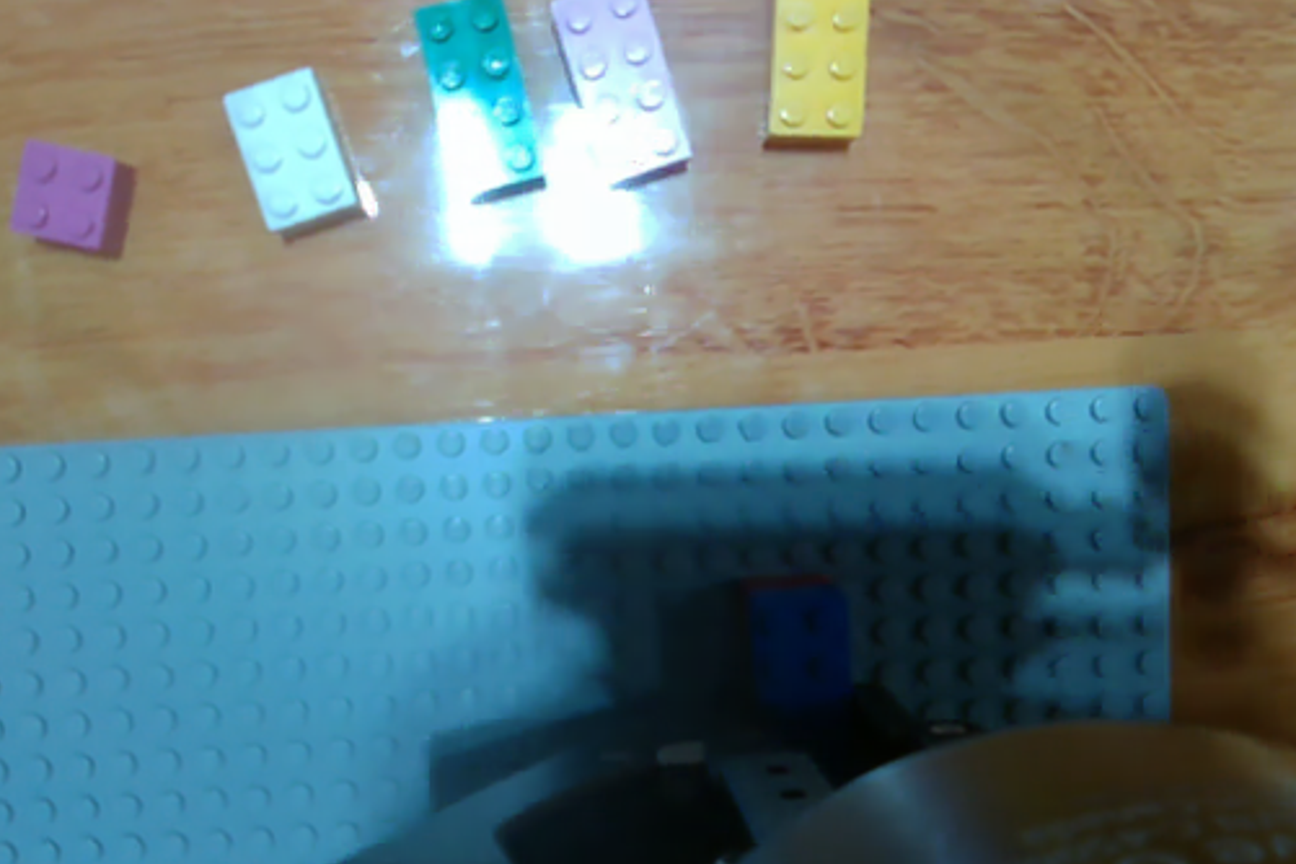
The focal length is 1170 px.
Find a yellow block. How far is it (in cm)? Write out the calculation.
Pixel: (805, 112)
Opposite edges: (775, 54), (865, 59)
Size in pixels = sqrt((865 - 775)**2 + (59 - 54)**2) = 90 px
Physical size ~ 1.6 cm
Depth = focal length * physical size / size in pixels = 1170 * 1.6 / 90 = 20.8 cm
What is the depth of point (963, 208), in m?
0.216
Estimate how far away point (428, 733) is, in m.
0.218
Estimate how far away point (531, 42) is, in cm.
21.2
